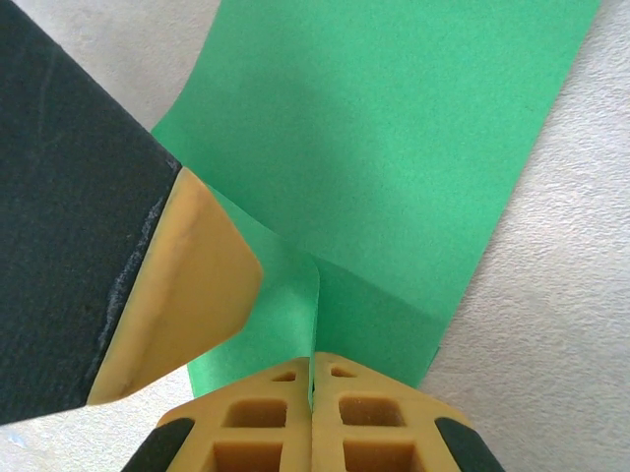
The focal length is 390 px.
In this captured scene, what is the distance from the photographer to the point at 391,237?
3.63 inches

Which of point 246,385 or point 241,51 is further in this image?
point 241,51

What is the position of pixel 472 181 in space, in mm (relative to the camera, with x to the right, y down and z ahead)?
(36, -12, 87)

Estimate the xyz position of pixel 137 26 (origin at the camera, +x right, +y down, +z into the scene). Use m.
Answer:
(-0.060, -0.071, 0.132)

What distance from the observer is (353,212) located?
96mm

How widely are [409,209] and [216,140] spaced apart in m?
0.060

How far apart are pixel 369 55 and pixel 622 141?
5.9 centimetres

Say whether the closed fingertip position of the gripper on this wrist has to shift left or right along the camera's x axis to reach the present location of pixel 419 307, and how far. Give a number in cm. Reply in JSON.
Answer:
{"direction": "right", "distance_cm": 2.4}

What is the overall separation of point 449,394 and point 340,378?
0.026 metres

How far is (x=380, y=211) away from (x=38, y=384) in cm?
7.2

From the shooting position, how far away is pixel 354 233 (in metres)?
0.096

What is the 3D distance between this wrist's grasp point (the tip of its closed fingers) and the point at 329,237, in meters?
0.033

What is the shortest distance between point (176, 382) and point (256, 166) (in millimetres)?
66

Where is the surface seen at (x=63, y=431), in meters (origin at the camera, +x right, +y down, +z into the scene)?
(-0.082, 0.065, 0.126)

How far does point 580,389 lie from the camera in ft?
0.251

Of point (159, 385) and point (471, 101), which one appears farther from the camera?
point (159, 385)

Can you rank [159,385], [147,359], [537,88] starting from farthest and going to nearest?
[159,385]
[537,88]
[147,359]

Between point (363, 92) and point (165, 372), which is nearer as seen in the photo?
point (165, 372)

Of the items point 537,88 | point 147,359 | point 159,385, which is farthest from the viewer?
point 159,385

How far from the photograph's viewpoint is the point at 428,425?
0.061 metres

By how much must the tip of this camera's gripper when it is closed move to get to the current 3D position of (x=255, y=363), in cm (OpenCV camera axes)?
(-1.6, 0.0, 0.8)

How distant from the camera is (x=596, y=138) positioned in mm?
80

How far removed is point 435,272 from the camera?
0.289 feet

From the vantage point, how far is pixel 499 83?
0.283 ft

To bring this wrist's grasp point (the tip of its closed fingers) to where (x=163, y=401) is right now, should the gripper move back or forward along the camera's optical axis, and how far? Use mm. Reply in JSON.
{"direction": "forward", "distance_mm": 19}

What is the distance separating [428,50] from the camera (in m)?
0.092
